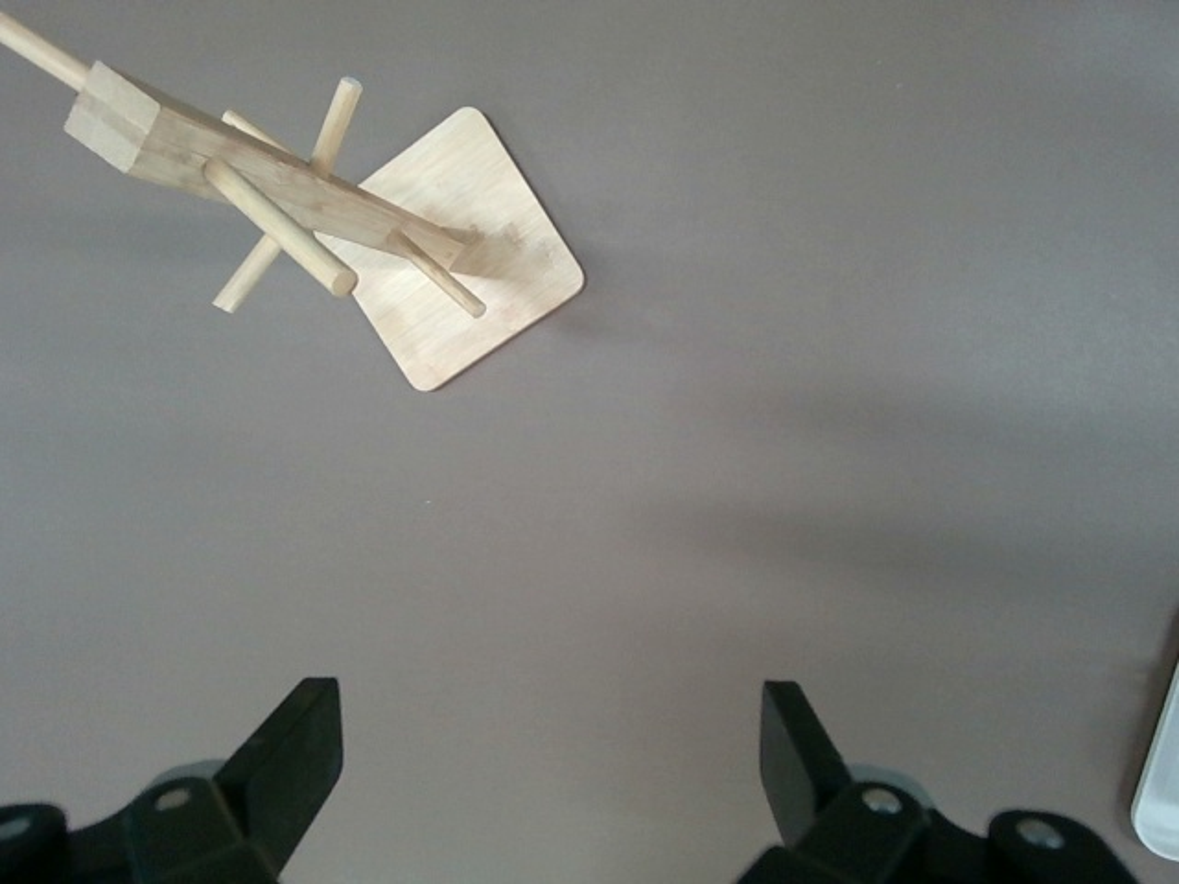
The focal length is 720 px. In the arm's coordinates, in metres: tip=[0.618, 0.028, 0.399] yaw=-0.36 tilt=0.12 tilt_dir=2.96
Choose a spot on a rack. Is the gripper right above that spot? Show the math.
Rack: pixel (297, 196)
Going straight down, the gripper lands at: (641, 472)
Offset right in the image ≈ -0.132 m
Offset up in the image ≈ 0.159 m
Image right, in the arm's axes = (cos(yaw), sin(yaw)) = (cos(-0.36), sin(-0.36)) = (0.936, -0.352)
Image up, in the arm's axes = (-sin(yaw), cos(yaw)) = (0.352, 0.936)
Move = offset right * image right + offset up * image up = -0.132 * (0.936, -0.352) + 0.159 * (0.352, 0.936) = (-0.068, 0.195) m
New position = tip + move = (0.618, 0.028) + (-0.068, 0.195) = (0.550, 0.223) m
Distance to move = sqrt((-0.068)^2 + 0.195^2) = 0.207 m
Lined up (within 0.02 m)? 0.207 >= 0.02, so no
